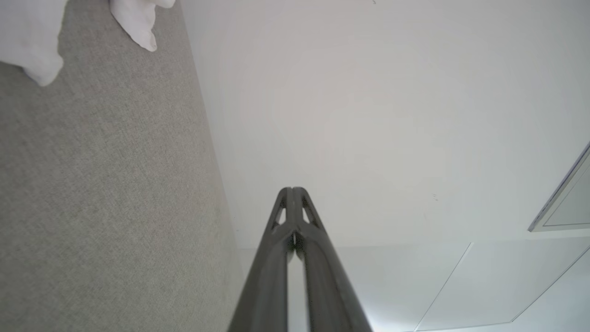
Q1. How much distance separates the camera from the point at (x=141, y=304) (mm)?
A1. 205 mm

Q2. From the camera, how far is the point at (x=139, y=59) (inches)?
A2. 8.4 in

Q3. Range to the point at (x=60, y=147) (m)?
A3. 0.138 m

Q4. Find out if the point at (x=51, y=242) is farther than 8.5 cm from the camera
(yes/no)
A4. yes

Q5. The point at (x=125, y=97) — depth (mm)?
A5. 194 mm

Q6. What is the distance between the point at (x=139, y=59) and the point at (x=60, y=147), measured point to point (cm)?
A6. 11.5 cm

